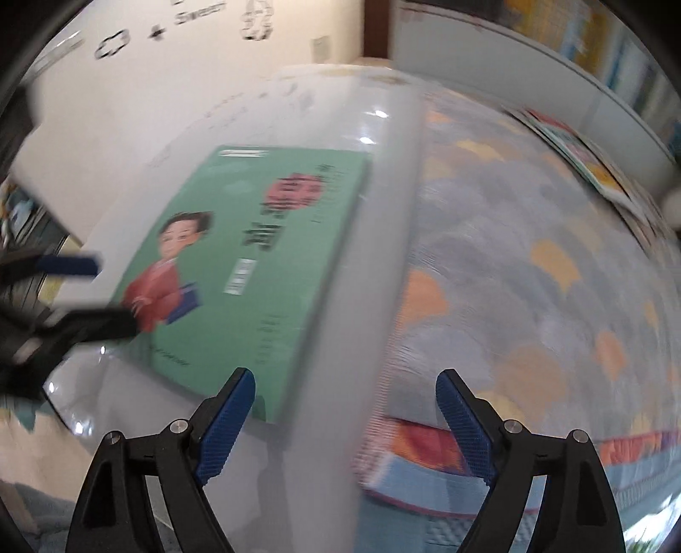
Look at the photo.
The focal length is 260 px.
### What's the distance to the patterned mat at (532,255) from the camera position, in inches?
6.4 inches

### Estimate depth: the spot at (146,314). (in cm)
14.6 centimeters

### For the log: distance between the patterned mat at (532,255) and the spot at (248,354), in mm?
212 millimeters

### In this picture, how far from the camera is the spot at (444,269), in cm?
15.8 centimeters

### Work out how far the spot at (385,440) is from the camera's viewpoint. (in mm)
116 millimeters

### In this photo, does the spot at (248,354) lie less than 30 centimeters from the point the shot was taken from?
yes

